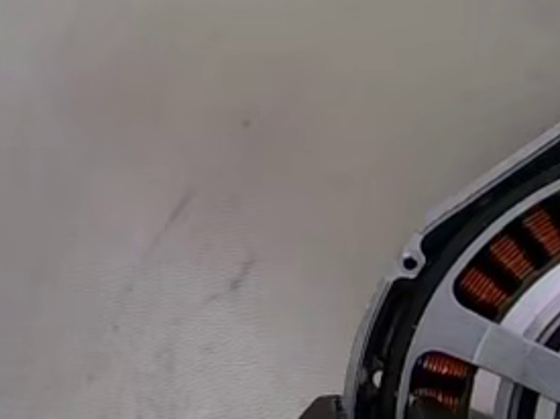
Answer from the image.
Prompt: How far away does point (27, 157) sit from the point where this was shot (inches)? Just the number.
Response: 7.2

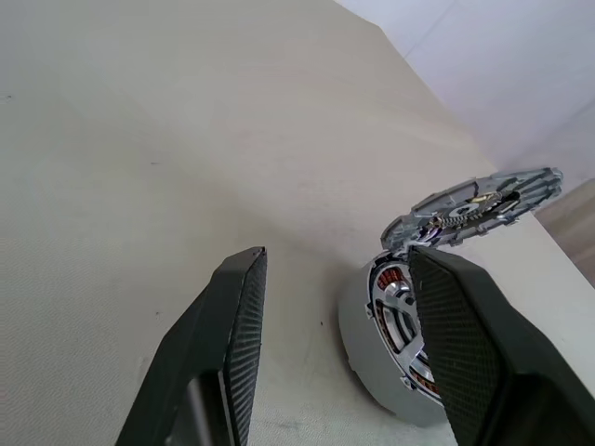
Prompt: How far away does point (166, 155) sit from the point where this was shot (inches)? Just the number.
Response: 7.7

